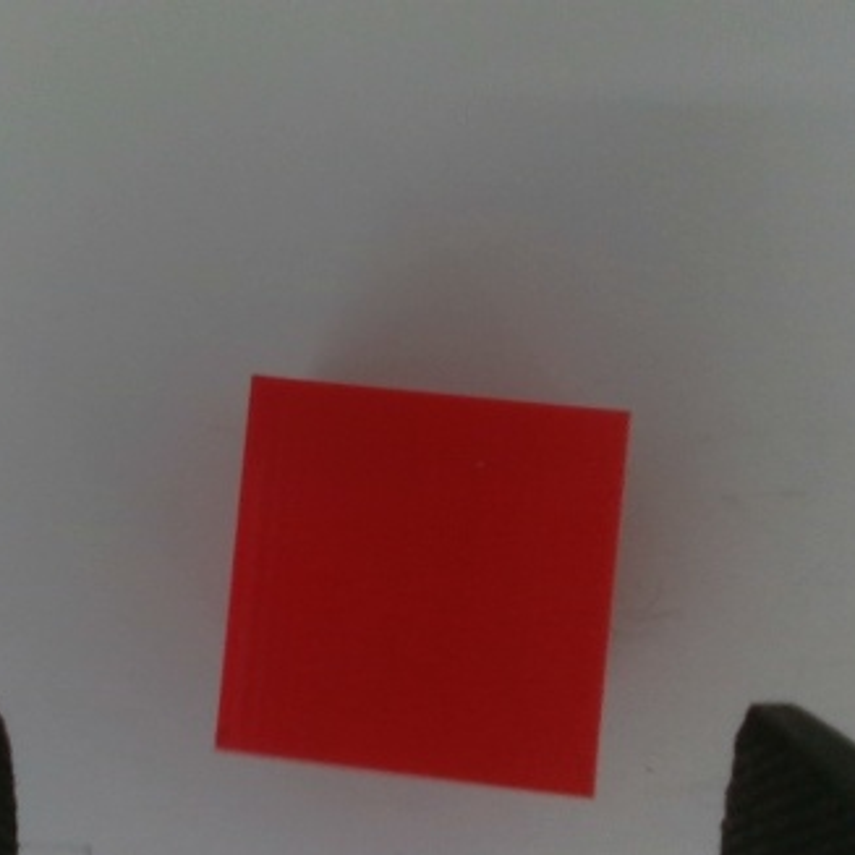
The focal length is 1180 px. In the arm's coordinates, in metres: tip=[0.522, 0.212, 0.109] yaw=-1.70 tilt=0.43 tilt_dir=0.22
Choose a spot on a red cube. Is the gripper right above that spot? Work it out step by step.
Red cube: at (422, 584)
Spot straight below the gripper: (398, 725)
Gap right in the image ≈ 0.004 m
Gap up in the image ≈ 0.019 m
Image right, in the arm's axes = (cos(yaw), sin(yaw)) = (cos(-1.70), sin(-1.70)) = (-0.129, -0.992)
Image up, in the arm's axes = (-sin(yaw), cos(yaw)) = (0.992, -0.129)
Move = gap right × image right + gap up × image up = 0.004 × (-0.129, -0.992) + 0.019 × (0.992, -0.129) = (0.018, -0.006) m
New position = tip + move = (0.522, 0.212) + (0.018, -0.006) = (0.540, 0.206) m
Length of the move = √(0.018² + (-0.006)²) = 0.019 m
Lined up (within 0.02 m)? 0.019 < 0.02, so yes
